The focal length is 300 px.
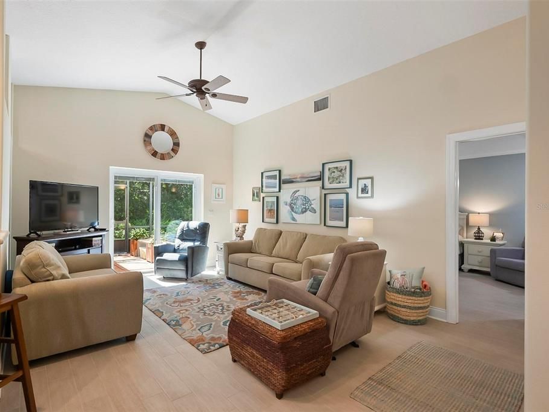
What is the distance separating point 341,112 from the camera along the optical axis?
4581 millimetres

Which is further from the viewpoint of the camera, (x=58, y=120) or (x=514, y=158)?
(x=514, y=158)

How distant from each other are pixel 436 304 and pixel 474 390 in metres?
1.51

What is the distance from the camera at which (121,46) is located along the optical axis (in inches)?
139

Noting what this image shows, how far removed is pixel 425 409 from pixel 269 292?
4.75ft

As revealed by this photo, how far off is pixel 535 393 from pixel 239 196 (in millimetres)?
5621

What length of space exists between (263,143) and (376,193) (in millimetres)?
2679

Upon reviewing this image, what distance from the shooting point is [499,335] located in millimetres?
3108

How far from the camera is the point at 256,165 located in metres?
6.14

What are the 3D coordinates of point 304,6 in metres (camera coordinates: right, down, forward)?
(0.29, -2.00, 2.99)

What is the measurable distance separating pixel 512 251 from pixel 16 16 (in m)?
7.62

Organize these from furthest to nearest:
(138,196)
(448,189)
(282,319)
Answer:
(138,196) > (448,189) > (282,319)

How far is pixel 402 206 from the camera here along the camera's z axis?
3.88 metres

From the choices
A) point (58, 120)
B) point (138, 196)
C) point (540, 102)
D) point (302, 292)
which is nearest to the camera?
point (540, 102)

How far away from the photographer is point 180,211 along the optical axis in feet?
20.6

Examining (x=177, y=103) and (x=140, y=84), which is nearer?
(x=140, y=84)

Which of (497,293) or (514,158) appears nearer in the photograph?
(497,293)

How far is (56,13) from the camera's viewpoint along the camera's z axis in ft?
8.97

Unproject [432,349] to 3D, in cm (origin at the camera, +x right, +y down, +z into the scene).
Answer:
(143, 131, 276)

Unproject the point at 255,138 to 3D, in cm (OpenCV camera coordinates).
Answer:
(-40, -141, 617)

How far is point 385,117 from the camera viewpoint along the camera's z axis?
405 centimetres

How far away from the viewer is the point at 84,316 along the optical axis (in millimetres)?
2473

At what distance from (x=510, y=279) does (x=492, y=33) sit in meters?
3.97
